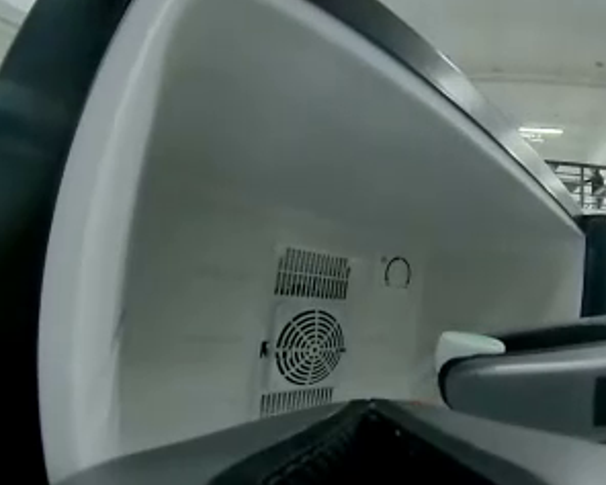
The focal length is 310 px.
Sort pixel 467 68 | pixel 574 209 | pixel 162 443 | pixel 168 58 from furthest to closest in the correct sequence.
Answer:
pixel 467 68
pixel 162 443
pixel 574 209
pixel 168 58

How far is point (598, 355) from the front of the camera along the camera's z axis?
0.246ft

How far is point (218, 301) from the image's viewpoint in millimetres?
278

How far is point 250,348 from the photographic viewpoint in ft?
0.959

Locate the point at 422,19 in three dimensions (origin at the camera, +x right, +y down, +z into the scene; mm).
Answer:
(1915, -3936, 4400)

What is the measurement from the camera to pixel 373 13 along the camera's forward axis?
91 millimetres

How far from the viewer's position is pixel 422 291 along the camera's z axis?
15.97 inches

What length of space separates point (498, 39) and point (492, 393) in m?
6.404

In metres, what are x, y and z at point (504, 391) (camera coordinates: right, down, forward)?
(0.072, 0.056, 0.091)

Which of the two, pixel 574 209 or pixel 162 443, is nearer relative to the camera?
pixel 574 209

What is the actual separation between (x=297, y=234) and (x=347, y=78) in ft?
0.732

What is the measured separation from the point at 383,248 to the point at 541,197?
0.713 feet

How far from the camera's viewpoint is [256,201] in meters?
0.294

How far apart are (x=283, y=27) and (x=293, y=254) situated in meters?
0.245

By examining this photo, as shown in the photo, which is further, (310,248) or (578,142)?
(578,142)

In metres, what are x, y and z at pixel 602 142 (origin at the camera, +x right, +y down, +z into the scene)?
(6.959, -2.501, 4.985)

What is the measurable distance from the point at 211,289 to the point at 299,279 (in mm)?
89

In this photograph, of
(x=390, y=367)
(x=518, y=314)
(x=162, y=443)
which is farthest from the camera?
(x=390, y=367)

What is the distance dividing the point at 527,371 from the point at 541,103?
25.194 ft

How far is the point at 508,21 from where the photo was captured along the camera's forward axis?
12.196 feet

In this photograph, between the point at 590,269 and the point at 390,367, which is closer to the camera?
the point at 590,269

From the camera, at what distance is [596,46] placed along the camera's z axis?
3.188 m

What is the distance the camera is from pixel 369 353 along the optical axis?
14.25 inches
